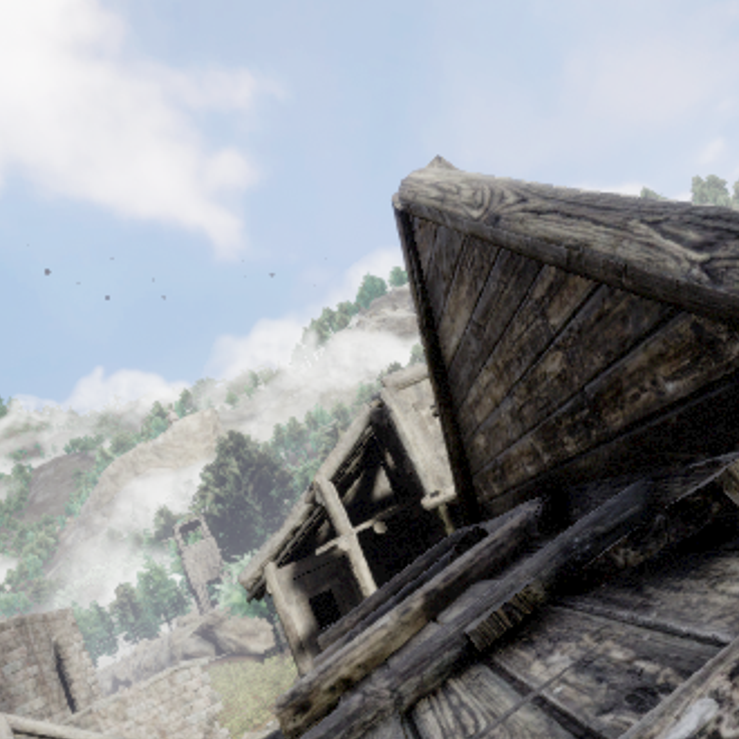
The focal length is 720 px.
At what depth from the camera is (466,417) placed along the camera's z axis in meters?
7.69

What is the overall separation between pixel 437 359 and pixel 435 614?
316 centimetres

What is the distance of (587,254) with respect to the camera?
3458mm

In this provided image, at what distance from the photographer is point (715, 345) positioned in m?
2.83

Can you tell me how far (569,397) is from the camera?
4568 millimetres

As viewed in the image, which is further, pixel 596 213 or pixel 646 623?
pixel 596 213

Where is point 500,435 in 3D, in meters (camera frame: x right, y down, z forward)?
(1.24, 0.63, 6.64)

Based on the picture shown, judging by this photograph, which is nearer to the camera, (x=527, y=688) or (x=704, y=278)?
(x=527, y=688)

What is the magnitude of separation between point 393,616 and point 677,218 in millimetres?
3485

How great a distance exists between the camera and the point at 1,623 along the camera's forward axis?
28.4m

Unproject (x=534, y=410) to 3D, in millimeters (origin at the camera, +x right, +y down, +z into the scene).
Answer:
(1257, 327, 5387)

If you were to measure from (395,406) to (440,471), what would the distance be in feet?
6.06

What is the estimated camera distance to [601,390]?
160 inches

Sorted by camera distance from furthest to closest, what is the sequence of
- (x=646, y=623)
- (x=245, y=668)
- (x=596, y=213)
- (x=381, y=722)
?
(x=245, y=668) > (x=596, y=213) > (x=381, y=722) > (x=646, y=623)

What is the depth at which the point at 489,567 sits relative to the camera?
5.25 meters

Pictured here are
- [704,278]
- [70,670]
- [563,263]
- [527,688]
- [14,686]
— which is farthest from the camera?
[70,670]

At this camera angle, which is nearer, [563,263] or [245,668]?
[563,263]

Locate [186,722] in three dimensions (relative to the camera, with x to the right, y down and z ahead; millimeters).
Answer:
(-7364, 14352, 28444)

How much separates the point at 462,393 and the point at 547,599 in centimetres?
408

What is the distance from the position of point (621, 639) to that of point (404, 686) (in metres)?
1.37

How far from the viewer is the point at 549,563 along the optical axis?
11.6ft

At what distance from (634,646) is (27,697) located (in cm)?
3149

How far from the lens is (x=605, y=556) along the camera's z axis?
2.87 metres
